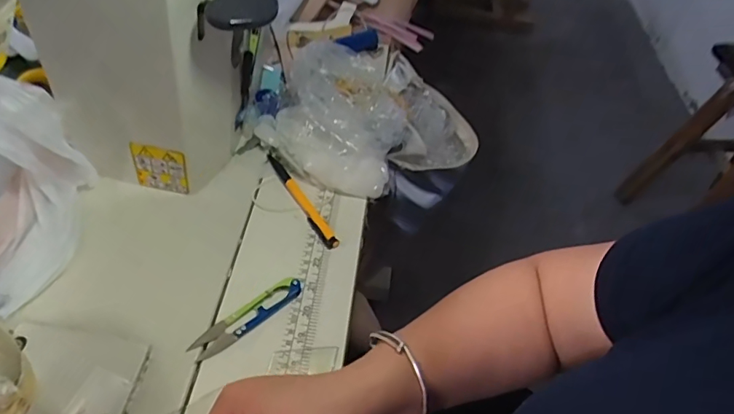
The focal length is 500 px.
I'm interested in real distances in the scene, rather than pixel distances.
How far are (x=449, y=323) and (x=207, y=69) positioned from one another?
29.2cm

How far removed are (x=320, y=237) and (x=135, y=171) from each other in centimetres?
18.8

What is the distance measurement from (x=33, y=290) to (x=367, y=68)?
386 mm

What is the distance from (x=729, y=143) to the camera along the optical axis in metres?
1.430

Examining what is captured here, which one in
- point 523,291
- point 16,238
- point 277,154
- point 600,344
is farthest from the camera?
point 277,154

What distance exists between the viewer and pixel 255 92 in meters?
0.600

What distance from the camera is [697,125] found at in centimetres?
127.0

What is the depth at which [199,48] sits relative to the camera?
0.400 metres

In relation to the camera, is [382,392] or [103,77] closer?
[382,392]

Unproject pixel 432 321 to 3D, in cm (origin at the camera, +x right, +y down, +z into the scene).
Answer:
(4.7, 8.2, 35.8)

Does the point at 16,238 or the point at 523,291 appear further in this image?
the point at 16,238

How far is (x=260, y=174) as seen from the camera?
1.766 ft

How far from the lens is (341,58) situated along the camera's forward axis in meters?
0.555

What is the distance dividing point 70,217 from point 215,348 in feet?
0.594

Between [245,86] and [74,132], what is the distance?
0.537ft

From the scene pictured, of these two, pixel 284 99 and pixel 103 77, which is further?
pixel 284 99

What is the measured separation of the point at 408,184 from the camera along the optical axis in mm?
620

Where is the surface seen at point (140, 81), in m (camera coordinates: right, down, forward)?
(-0.180, -0.100, 0.399)

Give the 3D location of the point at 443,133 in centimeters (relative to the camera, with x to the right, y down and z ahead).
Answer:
(10.3, -9.9, 67.4)

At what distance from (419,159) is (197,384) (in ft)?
1.133

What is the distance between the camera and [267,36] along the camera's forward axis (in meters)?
0.670

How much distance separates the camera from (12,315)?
397mm

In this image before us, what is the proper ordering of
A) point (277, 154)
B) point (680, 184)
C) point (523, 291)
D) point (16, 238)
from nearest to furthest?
point (523, 291) → point (16, 238) → point (277, 154) → point (680, 184)
